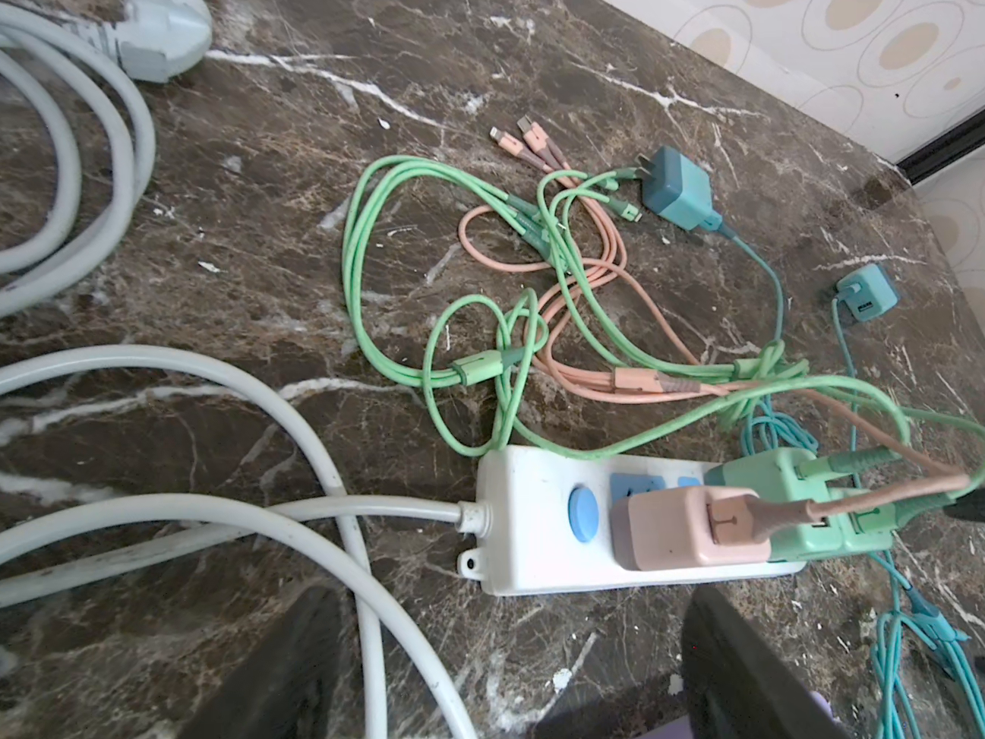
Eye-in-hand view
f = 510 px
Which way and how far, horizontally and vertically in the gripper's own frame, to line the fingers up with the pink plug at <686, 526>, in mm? 64 millimetres right; 52 millimetres down.
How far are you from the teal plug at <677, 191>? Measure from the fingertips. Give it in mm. Roughly 316 millimetres.
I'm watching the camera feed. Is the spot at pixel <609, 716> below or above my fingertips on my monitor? Below.
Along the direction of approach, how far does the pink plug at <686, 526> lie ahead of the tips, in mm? Roughly 70 millimetres.
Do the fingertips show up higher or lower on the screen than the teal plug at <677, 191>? Lower.
